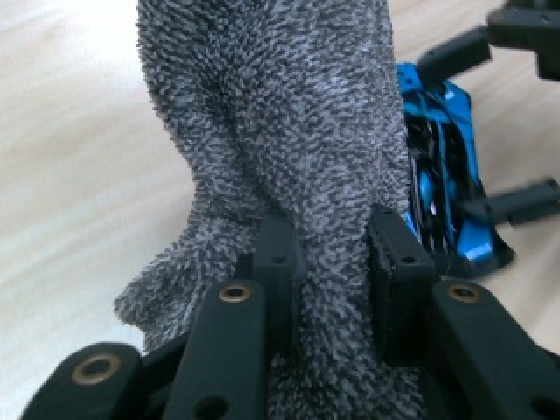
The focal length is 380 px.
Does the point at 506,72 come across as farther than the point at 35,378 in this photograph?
Yes

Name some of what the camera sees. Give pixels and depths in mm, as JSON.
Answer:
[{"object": "grey terry cloth", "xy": [287, 139], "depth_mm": 77}]

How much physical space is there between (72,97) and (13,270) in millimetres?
98

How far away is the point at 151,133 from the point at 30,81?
0.072 m

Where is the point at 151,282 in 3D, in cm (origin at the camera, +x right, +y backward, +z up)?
(-3.0, -9.0, -1.7)

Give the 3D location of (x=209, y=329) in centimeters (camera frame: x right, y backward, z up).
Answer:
(-1.1, -5.9, -1.9)

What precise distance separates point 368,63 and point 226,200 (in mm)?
44

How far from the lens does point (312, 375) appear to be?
0.074 metres

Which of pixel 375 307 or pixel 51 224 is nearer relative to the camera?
pixel 375 307

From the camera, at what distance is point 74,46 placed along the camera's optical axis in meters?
0.226

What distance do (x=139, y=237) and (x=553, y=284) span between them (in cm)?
22.9

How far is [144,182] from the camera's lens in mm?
196

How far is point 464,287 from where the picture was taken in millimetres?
66

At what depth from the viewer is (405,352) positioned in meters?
0.072

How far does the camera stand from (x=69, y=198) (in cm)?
18.6

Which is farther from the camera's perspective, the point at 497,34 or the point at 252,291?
the point at 497,34

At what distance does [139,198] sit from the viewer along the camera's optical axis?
0.192m

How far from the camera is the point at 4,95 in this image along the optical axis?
0.204 metres
